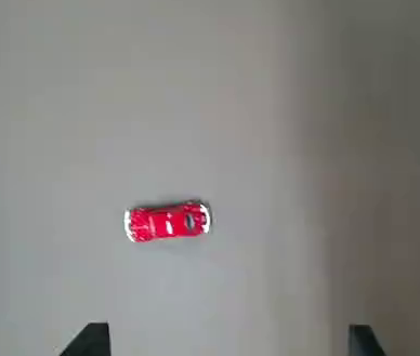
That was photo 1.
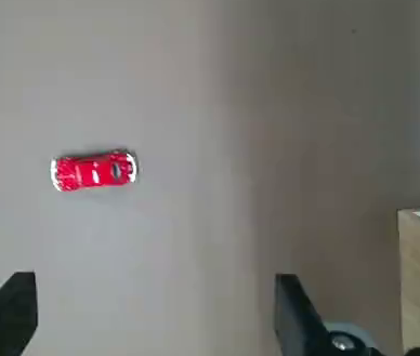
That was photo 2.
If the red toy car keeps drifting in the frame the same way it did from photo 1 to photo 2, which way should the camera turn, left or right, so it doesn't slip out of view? left
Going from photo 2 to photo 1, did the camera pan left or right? left
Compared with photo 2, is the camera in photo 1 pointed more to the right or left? left
